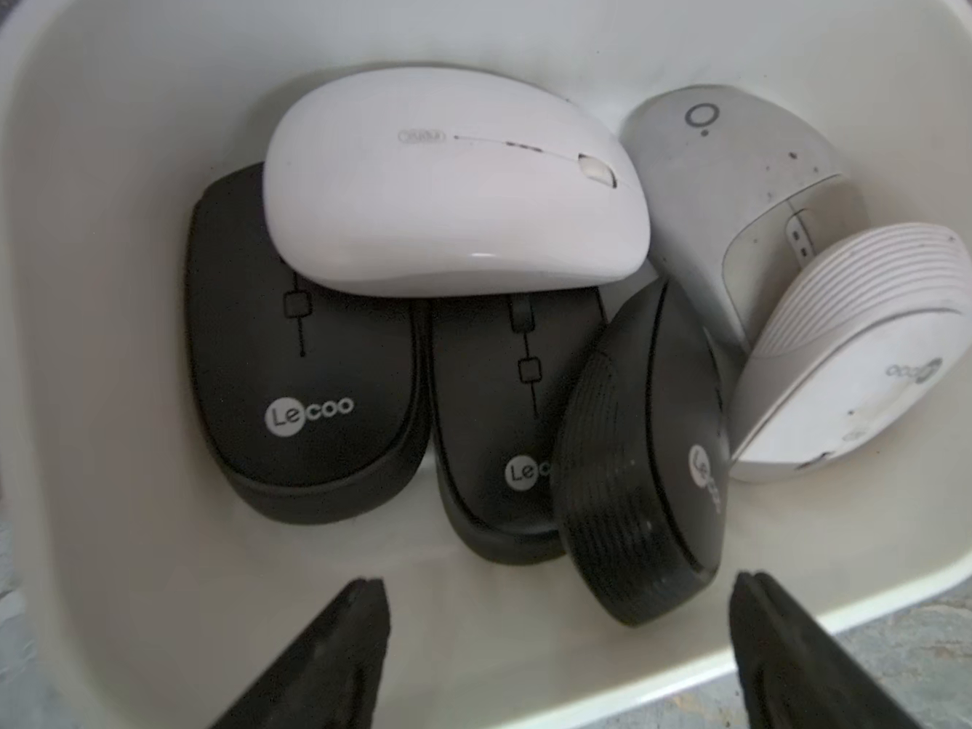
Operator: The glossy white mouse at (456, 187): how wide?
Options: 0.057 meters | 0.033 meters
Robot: 0.057 meters
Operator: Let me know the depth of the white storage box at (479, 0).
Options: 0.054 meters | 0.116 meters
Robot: 0.116 meters
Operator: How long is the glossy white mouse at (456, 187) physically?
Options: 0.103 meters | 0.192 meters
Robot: 0.103 meters
